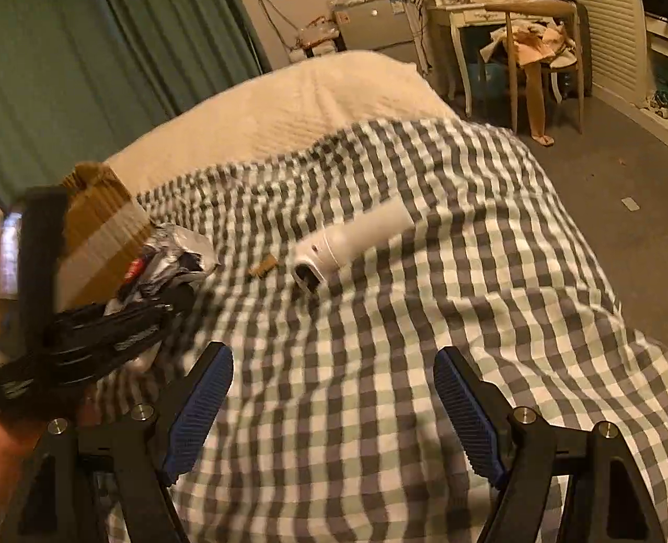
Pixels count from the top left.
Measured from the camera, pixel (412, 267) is 9 in away.
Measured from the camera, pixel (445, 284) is 8 in away.
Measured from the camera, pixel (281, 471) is 6 in away.
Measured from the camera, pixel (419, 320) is 8 in away.
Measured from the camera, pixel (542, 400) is 4 in away.
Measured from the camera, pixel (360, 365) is 8 in away.
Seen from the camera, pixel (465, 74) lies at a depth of 60 in.
